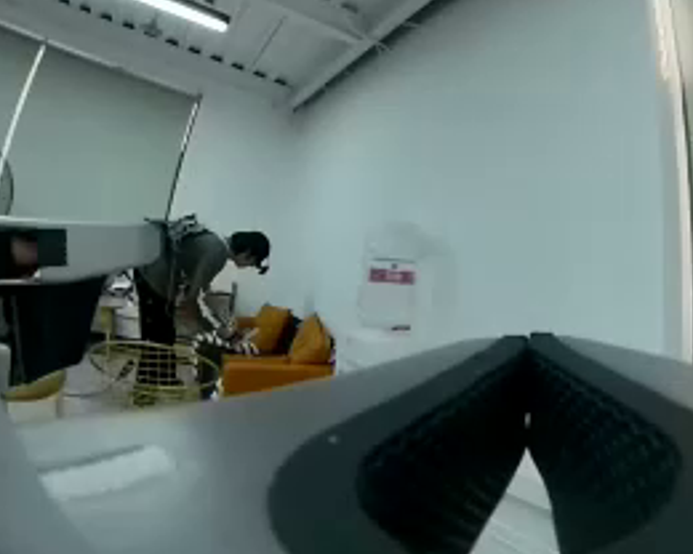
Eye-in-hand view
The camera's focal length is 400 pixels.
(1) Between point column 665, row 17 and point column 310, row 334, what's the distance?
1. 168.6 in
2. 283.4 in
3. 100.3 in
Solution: 3
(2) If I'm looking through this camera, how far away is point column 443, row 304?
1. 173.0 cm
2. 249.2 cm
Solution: 1
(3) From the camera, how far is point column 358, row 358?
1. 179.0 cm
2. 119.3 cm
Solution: 1
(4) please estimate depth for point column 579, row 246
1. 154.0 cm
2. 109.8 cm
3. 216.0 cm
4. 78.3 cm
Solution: 2
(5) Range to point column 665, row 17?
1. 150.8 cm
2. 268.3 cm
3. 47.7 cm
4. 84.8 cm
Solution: 4
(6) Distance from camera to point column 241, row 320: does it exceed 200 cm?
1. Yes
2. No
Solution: 1
